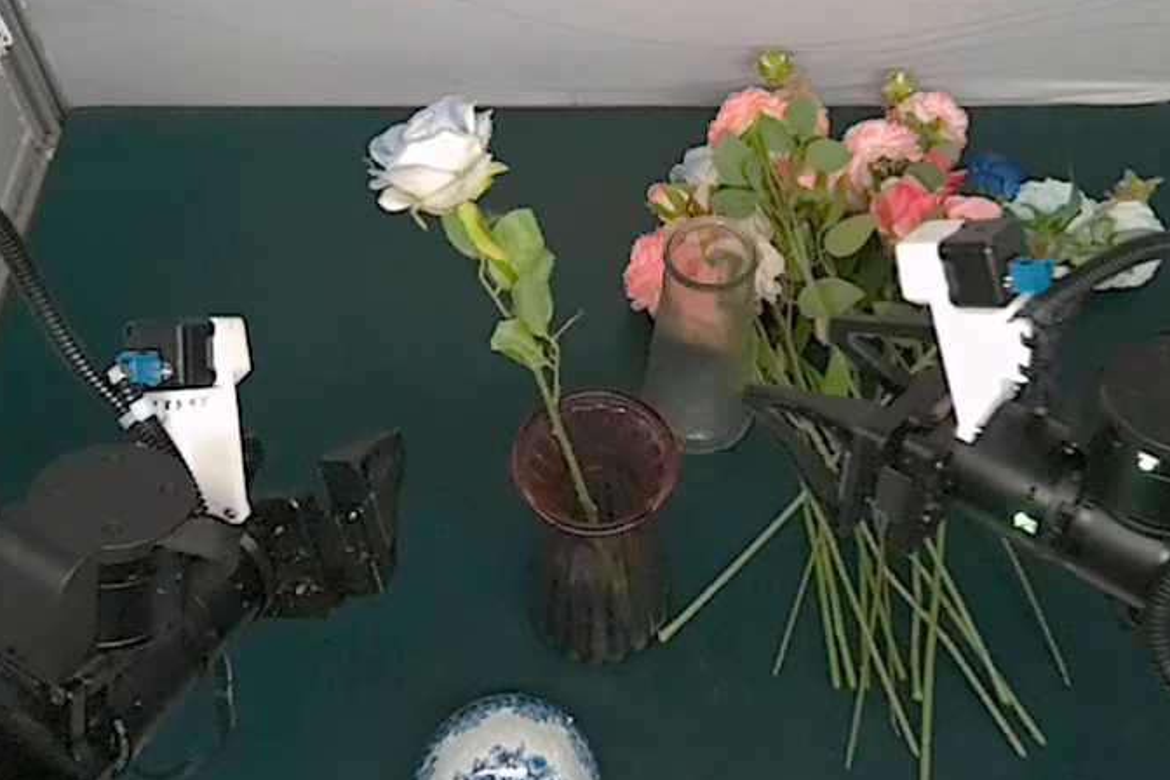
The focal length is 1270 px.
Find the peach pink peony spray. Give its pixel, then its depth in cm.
(664, 202), 107.5 cm
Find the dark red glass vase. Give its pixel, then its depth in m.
(596, 465), 0.809 m
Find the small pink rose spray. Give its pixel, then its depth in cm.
(770, 140), 110.8 cm
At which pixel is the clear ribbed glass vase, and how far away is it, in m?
(700, 363), 0.971 m
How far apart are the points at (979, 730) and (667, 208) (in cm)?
46.0
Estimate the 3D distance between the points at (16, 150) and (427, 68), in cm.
41.2
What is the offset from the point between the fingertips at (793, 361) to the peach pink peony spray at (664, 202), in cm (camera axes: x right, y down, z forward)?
-4.6, -8.8, 43.4
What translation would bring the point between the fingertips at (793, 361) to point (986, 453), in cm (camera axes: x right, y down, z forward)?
7.3, 3.2, -8.3
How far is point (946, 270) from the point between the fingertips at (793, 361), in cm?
12.1
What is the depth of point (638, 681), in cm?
89.0
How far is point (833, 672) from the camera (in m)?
0.88
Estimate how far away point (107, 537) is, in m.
0.44
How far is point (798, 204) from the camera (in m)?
1.07
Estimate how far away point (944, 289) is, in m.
0.55
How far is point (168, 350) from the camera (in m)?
0.55
